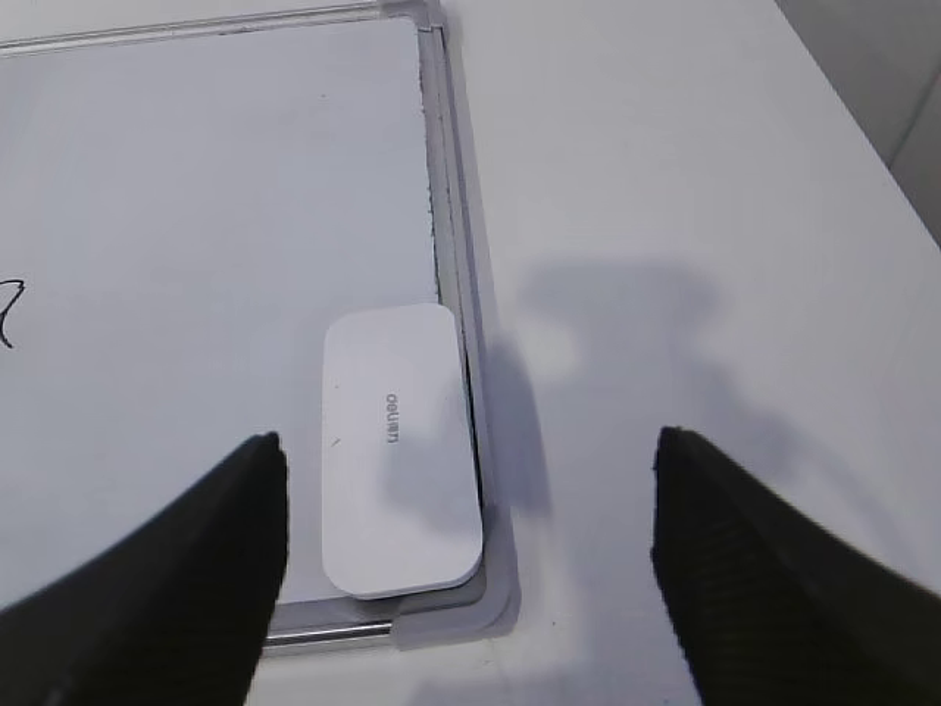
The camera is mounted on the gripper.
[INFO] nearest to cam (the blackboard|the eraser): the eraser
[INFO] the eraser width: 0.061 m
